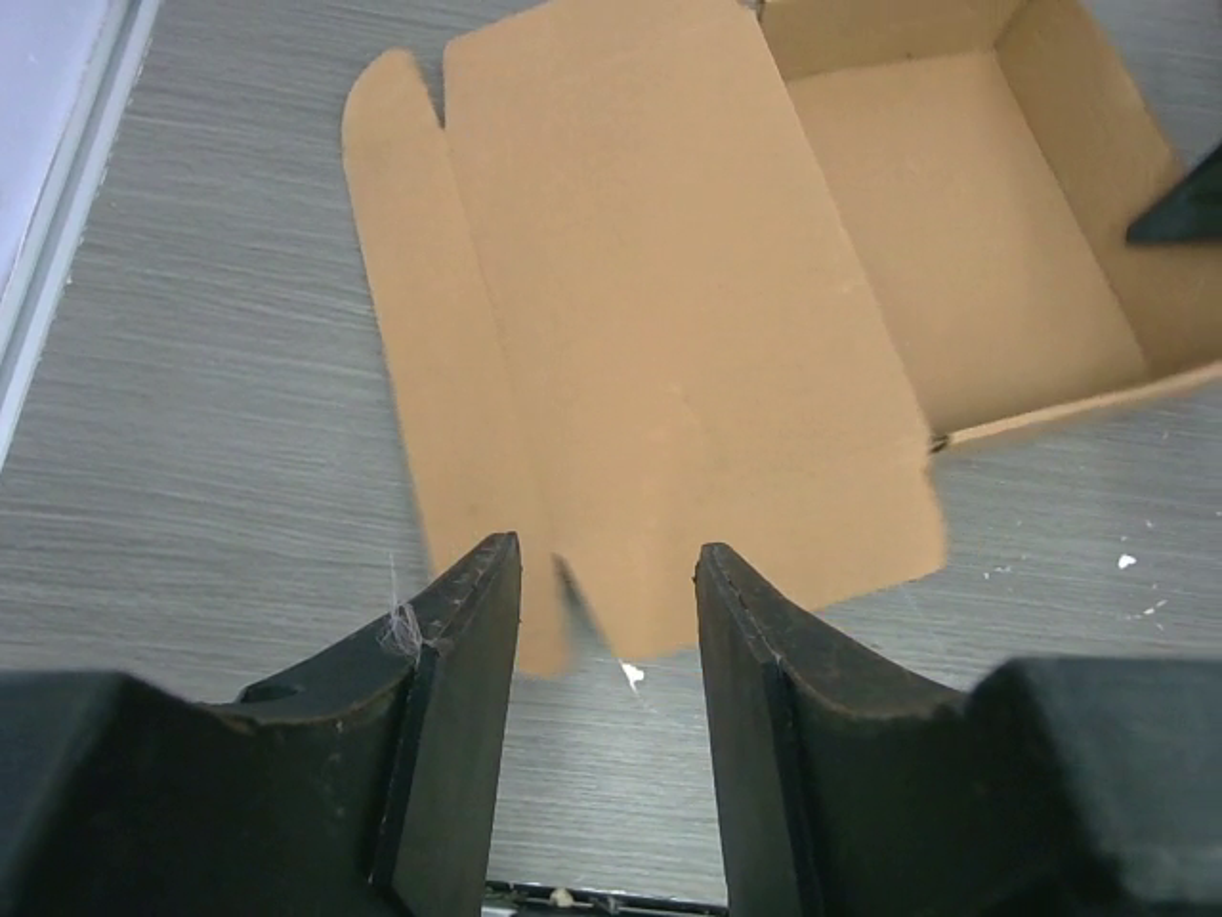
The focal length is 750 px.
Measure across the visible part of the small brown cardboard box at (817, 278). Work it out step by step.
Physical size ≈ 42.7 cm
Endpoints: (392, 375), (1148, 204)
Size in pixels = √((1148 − 392)² + (375 − 204)²) = 775 px
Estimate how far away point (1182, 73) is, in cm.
49.2
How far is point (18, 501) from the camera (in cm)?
35.8
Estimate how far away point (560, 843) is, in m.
0.34
